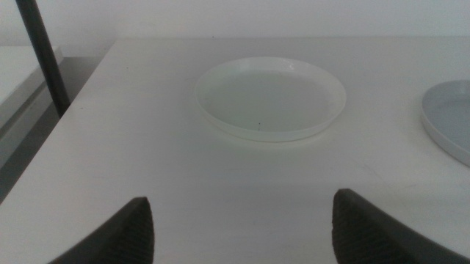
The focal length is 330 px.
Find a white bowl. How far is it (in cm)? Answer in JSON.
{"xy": [272, 99], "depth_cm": 42.0}
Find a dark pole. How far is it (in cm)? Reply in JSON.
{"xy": [51, 72], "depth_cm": 39.1}
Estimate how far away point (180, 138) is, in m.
0.359
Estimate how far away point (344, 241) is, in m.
0.107
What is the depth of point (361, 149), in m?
0.341
